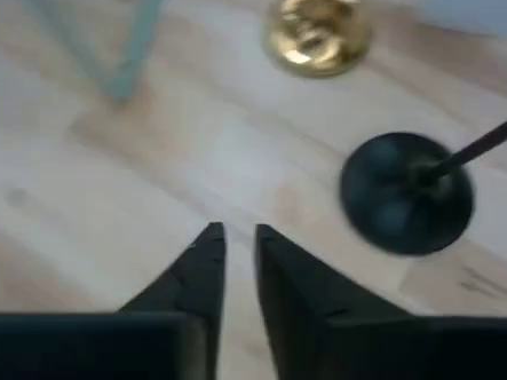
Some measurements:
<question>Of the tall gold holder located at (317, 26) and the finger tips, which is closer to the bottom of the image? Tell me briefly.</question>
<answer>The finger tips are nearer the bottom of the image than the tall gold holder located at (317, 26).</answer>
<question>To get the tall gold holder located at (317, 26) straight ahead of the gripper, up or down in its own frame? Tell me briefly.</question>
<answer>The gripper should go up.</answer>
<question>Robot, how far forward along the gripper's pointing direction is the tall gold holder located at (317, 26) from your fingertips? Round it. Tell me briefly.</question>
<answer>I'd say 15 cm.</answer>
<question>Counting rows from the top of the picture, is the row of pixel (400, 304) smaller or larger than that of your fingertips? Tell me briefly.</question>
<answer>The row number is larger for pixel (400, 304).</answer>
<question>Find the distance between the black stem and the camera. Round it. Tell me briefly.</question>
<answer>The black stem sits about 14 cm away.</answer>
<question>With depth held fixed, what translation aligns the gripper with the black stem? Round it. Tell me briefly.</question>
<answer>Approximately 9 cm to the right and 1 cm up.</answer>
